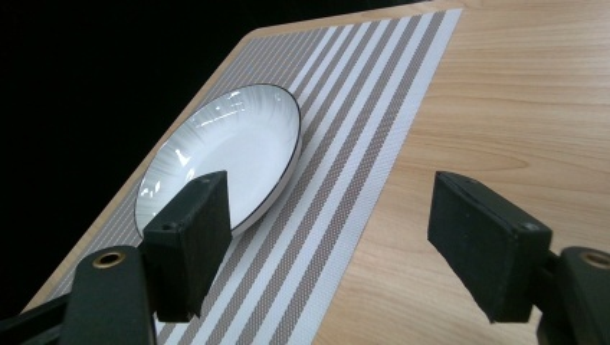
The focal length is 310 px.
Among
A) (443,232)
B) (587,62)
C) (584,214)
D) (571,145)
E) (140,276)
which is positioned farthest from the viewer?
(587,62)

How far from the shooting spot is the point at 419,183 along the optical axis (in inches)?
8.13

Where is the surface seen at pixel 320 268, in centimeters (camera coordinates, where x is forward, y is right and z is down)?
(20.4, 1.0, 6.3)

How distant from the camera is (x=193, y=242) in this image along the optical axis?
73 millimetres

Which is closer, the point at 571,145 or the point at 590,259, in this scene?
the point at 590,259

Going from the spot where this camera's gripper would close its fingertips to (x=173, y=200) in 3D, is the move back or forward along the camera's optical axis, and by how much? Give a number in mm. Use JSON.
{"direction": "back", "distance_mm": 32}

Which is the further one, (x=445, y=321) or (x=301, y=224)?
(x=301, y=224)

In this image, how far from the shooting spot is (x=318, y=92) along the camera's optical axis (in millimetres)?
314

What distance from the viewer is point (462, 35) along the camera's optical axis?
0.881ft

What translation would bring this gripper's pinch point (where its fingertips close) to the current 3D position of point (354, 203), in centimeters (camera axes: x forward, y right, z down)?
(10.8, 2.7, 1.5)

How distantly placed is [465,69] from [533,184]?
0.370 ft

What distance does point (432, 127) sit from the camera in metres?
0.228

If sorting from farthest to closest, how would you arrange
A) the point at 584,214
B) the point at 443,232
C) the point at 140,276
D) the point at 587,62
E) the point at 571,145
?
1. the point at 587,62
2. the point at 571,145
3. the point at 584,214
4. the point at 443,232
5. the point at 140,276

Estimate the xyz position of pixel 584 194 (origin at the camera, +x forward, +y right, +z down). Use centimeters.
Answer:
(16.0, 14.5, 1.2)

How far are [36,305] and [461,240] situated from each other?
1.400 ft

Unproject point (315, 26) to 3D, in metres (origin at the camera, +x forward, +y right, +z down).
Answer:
(0.398, 0.015, -0.186)

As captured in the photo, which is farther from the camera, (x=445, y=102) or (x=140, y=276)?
(x=445, y=102)

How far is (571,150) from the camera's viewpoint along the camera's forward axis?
0.175 m

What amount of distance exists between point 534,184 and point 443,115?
78 mm

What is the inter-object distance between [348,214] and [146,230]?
164mm

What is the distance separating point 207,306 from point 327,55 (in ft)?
0.901

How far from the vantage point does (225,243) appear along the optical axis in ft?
0.314

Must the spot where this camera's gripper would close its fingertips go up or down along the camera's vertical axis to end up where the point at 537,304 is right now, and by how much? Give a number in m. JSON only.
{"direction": "down", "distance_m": 0.022}

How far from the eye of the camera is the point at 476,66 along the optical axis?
0.790 feet

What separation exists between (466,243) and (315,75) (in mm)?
281

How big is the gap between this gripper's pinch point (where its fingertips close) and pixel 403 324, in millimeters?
100

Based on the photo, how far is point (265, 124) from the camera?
1.041 ft
